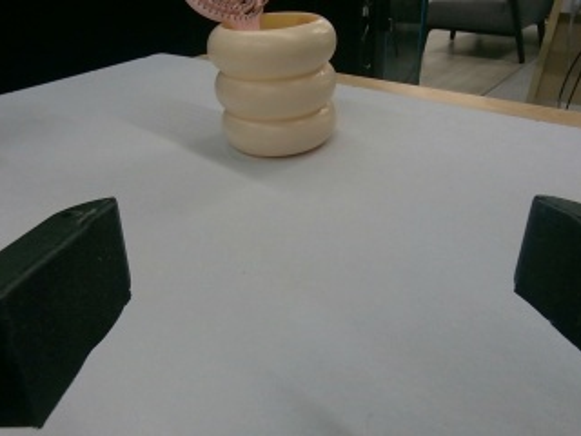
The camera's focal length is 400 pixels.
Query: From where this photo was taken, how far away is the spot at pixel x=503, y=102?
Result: about 448 mm
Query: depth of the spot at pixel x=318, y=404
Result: about 156 mm
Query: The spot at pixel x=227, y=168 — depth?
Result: about 325 mm
